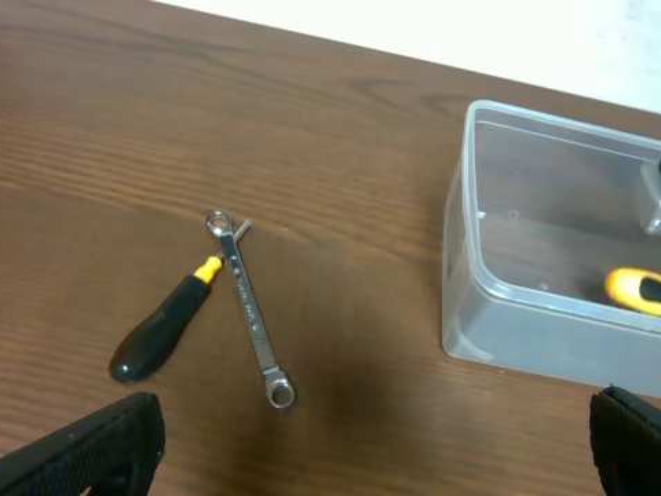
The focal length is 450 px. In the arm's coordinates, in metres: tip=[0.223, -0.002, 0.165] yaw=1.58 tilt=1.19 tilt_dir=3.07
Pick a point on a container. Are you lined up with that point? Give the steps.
Container: pixel (543, 222)
Going straight down, the gripper lands: below the image
Error right in the image ~ 0.188 m
Error up in the image ~ 0.257 m
Image right, in the arm's axes = (cos(yaw), sin(yaw)) = (cos(1.58), sin(1.58)) = (-0.009, 1.000)
Image up, in the arm's axes = (-sin(yaw), cos(yaw)) = (-1.000, -0.009)
Move = error right * image right + error up * image up = 0.188 * (-0.009, 1.000) + 0.257 * (-1.000, -0.009) = (-0.259, 0.186) m
Goal = tip + move = (0.223, -0.002) + (-0.259, 0.186) = (-0.036, 0.184) m
Distance to move = sqrt((-0.259)**2 + 0.186**2) = 0.319 m
Lined up (within 0.02 m)? 0.319 >= 0.02, so no
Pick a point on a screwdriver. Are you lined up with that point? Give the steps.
Screwdriver: pixel (145, 350)
Going straight down, the gripper lands: below the image
Error right in the image ~ -0.108 m
Error up in the image ~ 0.092 m
Image right, in the arm's axes = (cos(yaw), sin(yaw)) = (cos(1.58), sin(1.58)) = (-0.009, 1.000)
Image up, in the arm's axes = (-sin(yaw), cos(yaw)) = (-1.000, -0.009)
Move = error right * image right + error up * image up = -0.108 * (-0.009, 1.000) + 0.092 * (-1.000, -0.009) = (-0.091, -0.109) m
Goal = tip + move = (0.223, -0.002) + (-0.091, -0.109) = (0.132, -0.111) m
Distance to move = sqrt((-0.091)**2 + (-0.109)**2) = 0.142 m
Lined up (within 0.02 m)? 0.142 >= 0.02, so no
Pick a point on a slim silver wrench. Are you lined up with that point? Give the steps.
Slim silver wrench: pixel (280, 387)
Going straight down, the gripper lands: below the image
Error right in the image ~ -0.027 m
Error up in the image ~ 0.080 m
Image right, in the arm's axes = (cos(yaw), sin(yaw)) = (cos(1.58), sin(1.58)) = (-0.009, 1.000)
Image up, in the arm's axes = (-sin(yaw), cos(yaw)) = (-1.000, -0.009)
Move = error right * image right + error up * image up = -0.027 * (-0.009, 1.000) + 0.080 * (-1.000, -0.009) = (-0.080, -0.028) m
Goal = tip + move = (0.223, -0.002) + (-0.080, -0.028) = (0.143, -0.030) m
Distance to move = sqrt((-0.080)**2 + (-0.028)**2) = 0.085 m
Lined up (within 0.02 m)? 0.085 >= 0.02, so no
